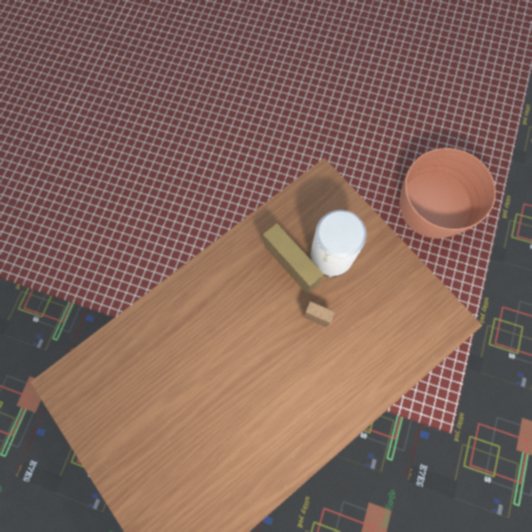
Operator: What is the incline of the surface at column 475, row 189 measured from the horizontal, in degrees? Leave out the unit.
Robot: 80
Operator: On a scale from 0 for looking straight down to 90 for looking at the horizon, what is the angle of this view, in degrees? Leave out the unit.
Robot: 14
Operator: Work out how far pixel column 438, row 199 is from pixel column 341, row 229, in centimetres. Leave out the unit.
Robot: 22.9
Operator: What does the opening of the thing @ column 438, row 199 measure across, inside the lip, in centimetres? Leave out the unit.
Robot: 12.7
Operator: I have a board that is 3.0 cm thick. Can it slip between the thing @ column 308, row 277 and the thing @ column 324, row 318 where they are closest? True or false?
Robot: False
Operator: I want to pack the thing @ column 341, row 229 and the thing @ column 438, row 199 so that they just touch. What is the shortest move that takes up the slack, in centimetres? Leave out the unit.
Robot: 9.2
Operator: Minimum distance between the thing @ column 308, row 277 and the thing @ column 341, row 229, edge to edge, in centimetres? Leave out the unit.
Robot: 0.8
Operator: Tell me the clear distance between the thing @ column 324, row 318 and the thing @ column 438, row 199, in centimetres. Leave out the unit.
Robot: 18.6
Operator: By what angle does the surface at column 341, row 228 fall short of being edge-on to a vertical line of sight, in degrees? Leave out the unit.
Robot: 90
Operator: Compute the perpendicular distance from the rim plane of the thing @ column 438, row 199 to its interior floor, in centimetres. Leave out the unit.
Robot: 6.2
